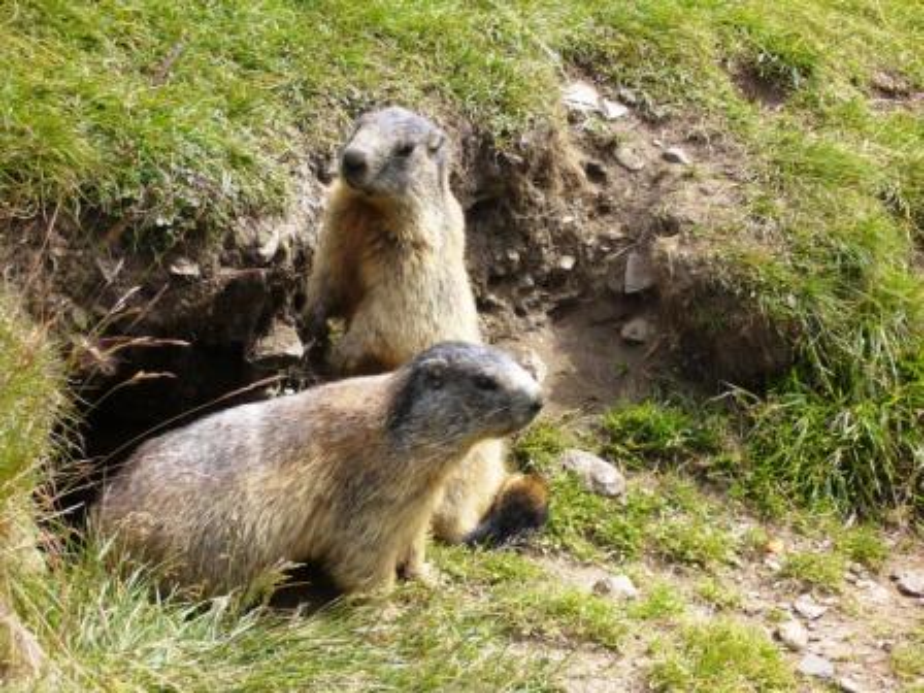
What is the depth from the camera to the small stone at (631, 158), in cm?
360.0
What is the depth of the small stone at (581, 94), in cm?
368.0
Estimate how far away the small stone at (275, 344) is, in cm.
325.0
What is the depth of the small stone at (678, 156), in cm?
365.0
